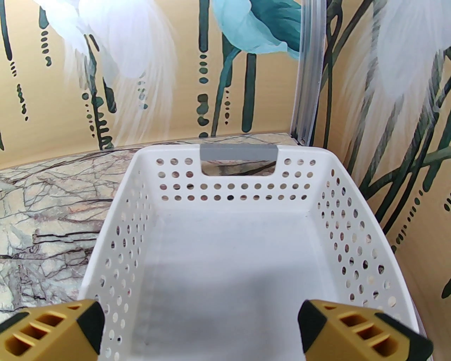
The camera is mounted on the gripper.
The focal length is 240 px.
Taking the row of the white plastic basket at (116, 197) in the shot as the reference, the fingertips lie below it.
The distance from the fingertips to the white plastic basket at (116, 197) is 11.8 cm.
